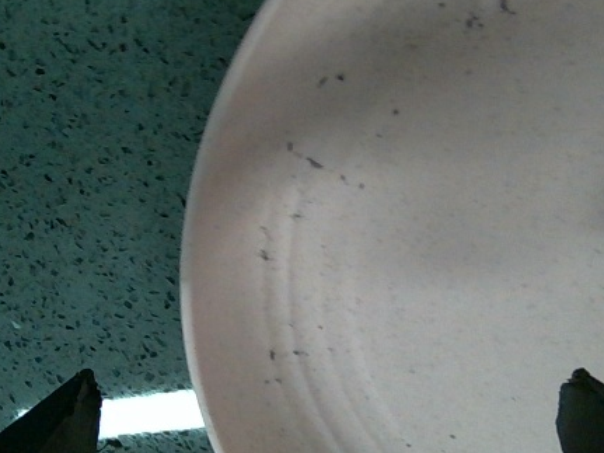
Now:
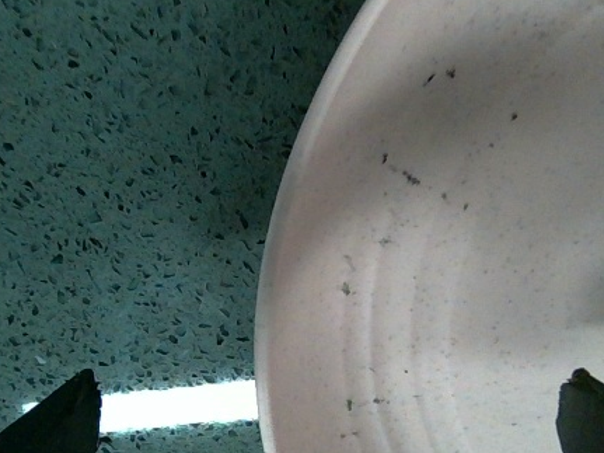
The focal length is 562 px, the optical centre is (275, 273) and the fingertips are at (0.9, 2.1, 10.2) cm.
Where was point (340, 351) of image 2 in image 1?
[262, 308]
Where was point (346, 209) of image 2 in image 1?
[260, 188]
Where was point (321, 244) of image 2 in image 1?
[239, 217]
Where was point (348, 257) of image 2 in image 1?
[264, 228]
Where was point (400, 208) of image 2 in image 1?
[306, 188]
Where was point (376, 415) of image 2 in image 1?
[296, 365]
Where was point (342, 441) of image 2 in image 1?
[266, 385]
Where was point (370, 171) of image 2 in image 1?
[278, 157]
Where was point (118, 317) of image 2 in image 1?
[81, 286]
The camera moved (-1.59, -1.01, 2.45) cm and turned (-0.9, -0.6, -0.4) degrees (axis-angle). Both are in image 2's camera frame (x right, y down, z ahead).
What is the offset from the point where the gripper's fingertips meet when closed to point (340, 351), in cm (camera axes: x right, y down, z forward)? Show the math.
In image 1: (262, 308)
Lens distortion: small
With the camera's turn undone = (262, 308) rotated by (0.9, 0.6, 0.4) degrees = (268, 299)
Shift in x = 268 - 340 = -72 px
Pixels from centre = 268 - 275 = -7 px
Depth = (focal length · move right - pixels from centre · move ahead) / shift = (562 · (-1.59) - (-7) · 2.45) / (-72) = (-893.58 - (-17.15)) / (-72) = -876.43 / (-72) = 12.2 cm
Right of the camera = (x - centre x) · depth / focal length = (340 - 275) · 12.2 / 562 = 1.4 cm
Down from the camera = (y - centre y) · depth / focal length = (351 - 273) · 12.2 / 562 = 1.7 cm
Offset = (right, down, depth) - fingertips = (1.4, 1.7, 12.2) - (0.9, 2.1, 10.2) = (0.5, -0.4, 2.0) cm
Is that point where the fingertips would close? no
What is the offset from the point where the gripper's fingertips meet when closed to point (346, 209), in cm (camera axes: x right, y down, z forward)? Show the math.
In image 1: (260, 188)
Lens distortion: small
With the camera's turn undone = (260, 188) rotated by (0.9, 0.6, 0.4) degrees = (266, 179)
Shift in x = 266 - 346 = -80 px
Pixels from centre = 266 - 275 = -9 px
Depth = (focal length · move right - pixels from centre · move ahead) / shift = (562 · (-1.59) - (-9) · 2.45) / (-80) = (-893.58 - (-22.05)) / (-80) = -871.53 / (-80) = 10.9 cm
Right of the camera = (x - centre x) · depth / focal length = (346 - 275) · 10.9 / 562 = 1.4 cm
Down from the camera = (y - centre y) · depth / focal length = (209 - 273) · 10.9 / 562 = -1.2 cm
Offset = (right, down, depth) - fingertips = (1.4, -1.2, 10.9) - (0.9, 2.1, 10.2) = (0.5, -3.3, 0.7) cm
Is that point where the fingertips would close? no
